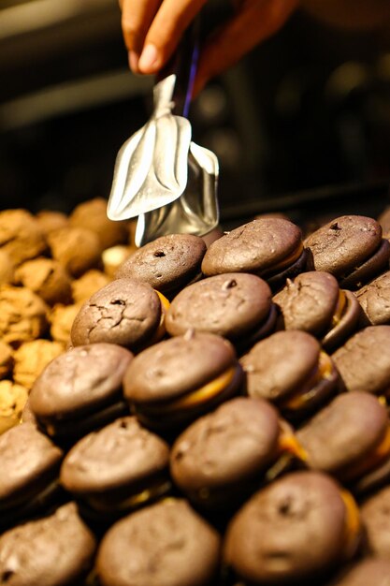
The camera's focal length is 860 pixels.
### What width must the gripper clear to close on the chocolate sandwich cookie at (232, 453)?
about 47 millimetres

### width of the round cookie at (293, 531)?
about 51 millimetres

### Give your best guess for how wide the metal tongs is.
about 55 millimetres

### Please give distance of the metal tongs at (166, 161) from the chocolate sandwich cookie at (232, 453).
about 191 millimetres

